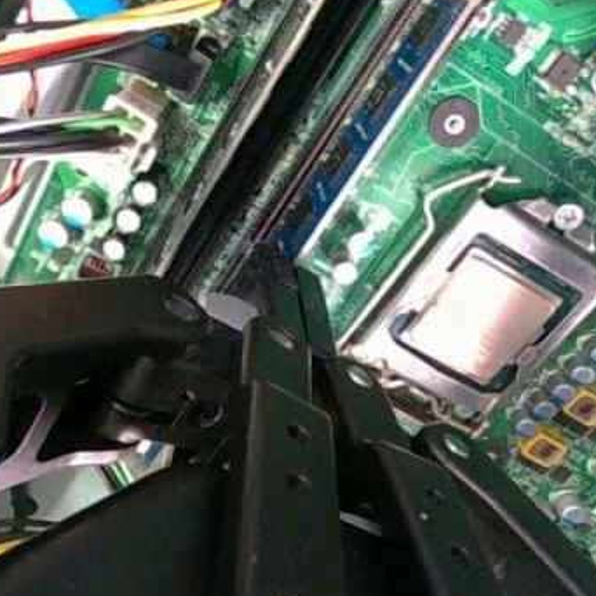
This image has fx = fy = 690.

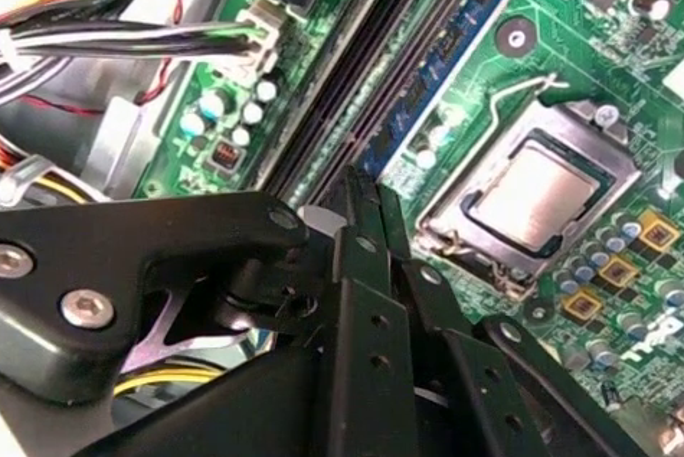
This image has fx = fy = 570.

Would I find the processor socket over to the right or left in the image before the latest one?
right
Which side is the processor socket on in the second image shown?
right
